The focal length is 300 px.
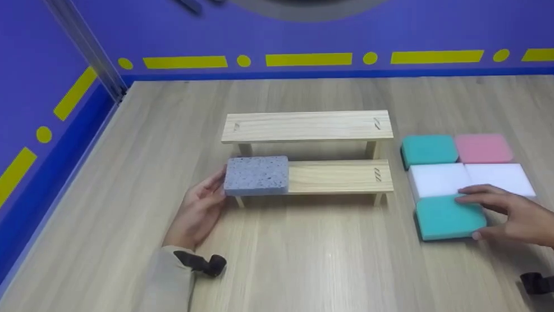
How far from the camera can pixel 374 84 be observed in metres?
0.744

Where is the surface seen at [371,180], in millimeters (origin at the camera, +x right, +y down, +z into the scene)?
(166, 43, 508)

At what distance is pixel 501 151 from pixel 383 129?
0.253m

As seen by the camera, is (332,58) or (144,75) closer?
(332,58)

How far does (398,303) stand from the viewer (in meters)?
0.434

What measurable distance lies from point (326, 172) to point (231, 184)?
0.549ft

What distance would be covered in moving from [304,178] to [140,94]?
53.4 cm

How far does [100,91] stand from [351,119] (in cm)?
69.4

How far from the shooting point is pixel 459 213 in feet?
1.548

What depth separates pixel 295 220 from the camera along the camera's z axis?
0.540 m

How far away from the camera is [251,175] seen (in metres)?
0.518

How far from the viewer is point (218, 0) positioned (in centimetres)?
66.4

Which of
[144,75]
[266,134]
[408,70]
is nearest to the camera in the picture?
[266,134]

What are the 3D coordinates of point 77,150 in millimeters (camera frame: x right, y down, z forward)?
(-479, -13, 767)

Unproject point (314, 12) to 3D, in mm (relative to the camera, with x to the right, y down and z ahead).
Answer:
(85, -322, 660)

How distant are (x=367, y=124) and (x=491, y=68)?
17.68 inches

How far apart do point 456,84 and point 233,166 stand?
591 millimetres

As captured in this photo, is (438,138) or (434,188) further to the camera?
(438,138)

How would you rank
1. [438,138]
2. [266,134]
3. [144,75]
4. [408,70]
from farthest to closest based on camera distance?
[144,75] → [408,70] → [438,138] → [266,134]

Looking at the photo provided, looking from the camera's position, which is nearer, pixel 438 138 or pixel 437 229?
pixel 437 229

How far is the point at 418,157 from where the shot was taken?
55.3 centimetres

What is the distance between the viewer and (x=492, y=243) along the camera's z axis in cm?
46.6

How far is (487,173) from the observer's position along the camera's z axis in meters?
0.514
